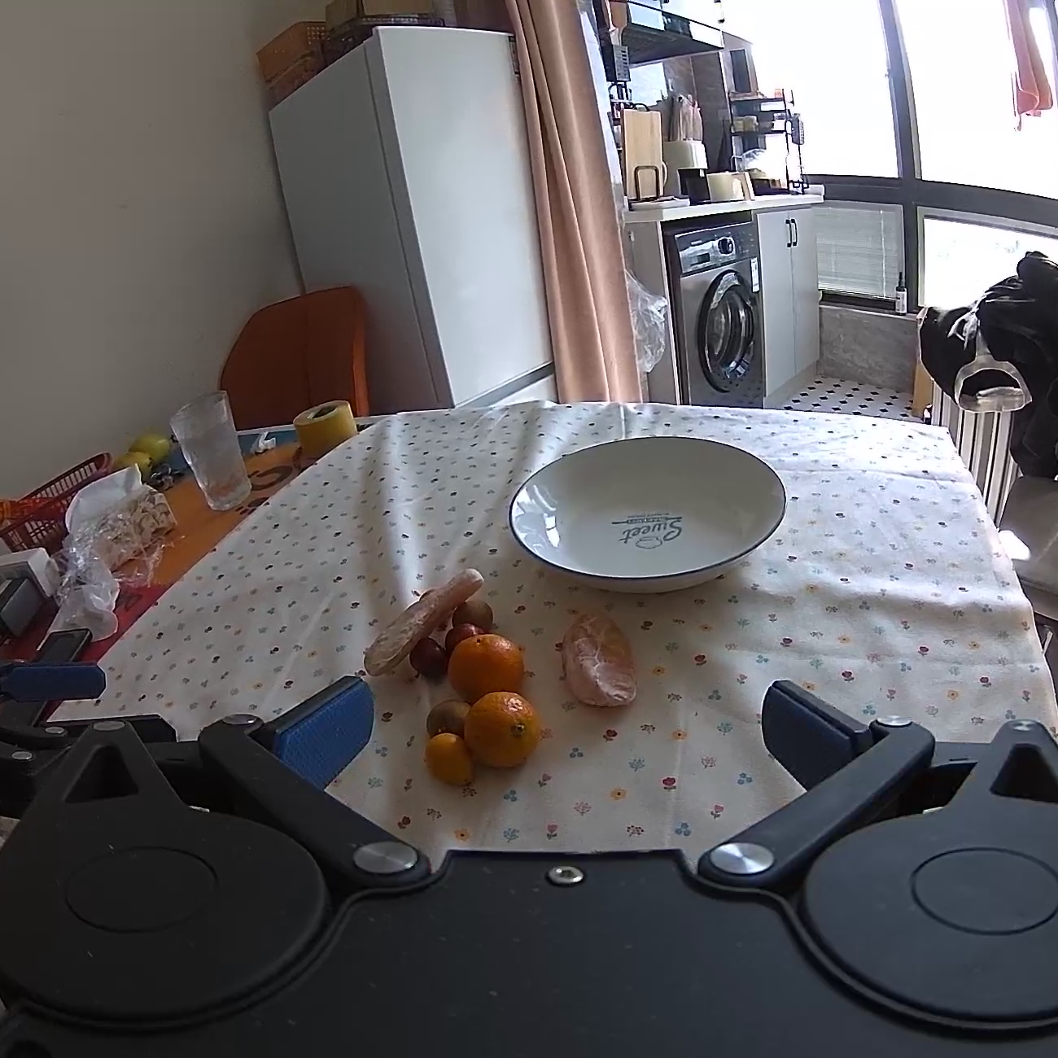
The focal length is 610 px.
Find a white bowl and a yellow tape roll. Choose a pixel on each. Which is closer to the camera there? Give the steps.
White bowl: pixel (639, 512), depth ≈ 49.0 cm
Yellow tape roll: pixel (323, 427), depth ≈ 72.2 cm
Comparison: 49.0 < 72.2
Closer: white bowl
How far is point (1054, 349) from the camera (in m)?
0.85
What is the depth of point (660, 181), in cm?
170.0
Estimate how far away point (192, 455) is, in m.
0.61
